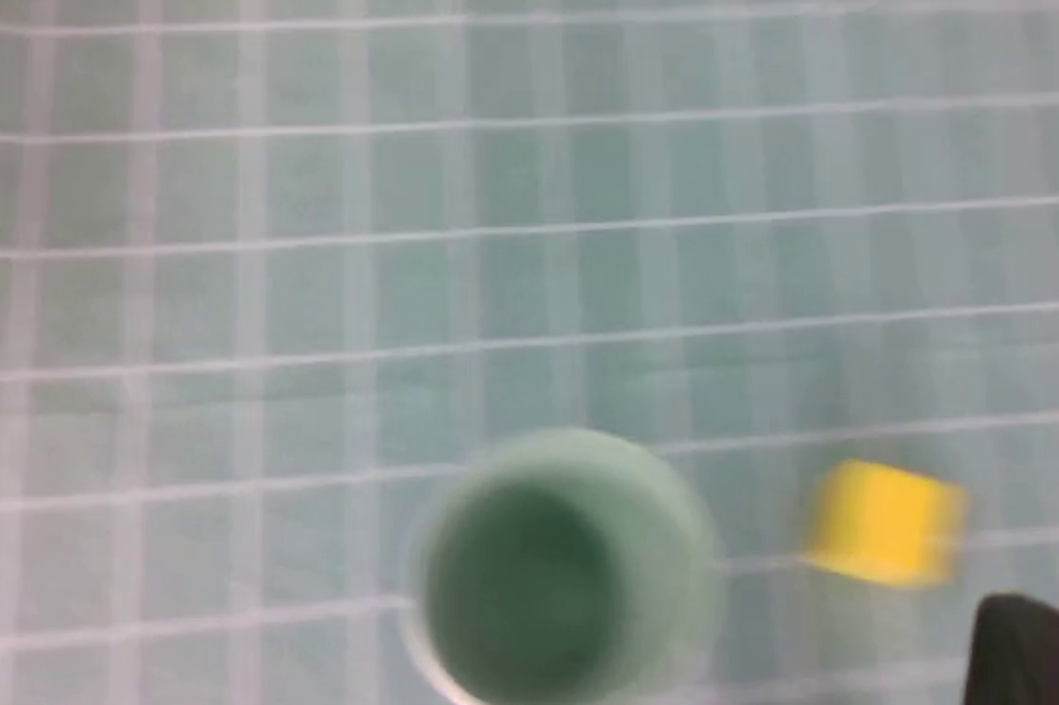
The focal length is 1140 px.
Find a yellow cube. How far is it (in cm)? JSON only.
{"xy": [889, 522], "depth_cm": 43.0}
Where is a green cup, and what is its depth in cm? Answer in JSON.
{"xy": [564, 583], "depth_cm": 41.9}
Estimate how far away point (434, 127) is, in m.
0.479
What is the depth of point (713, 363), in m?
0.470
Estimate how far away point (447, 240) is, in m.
0.465
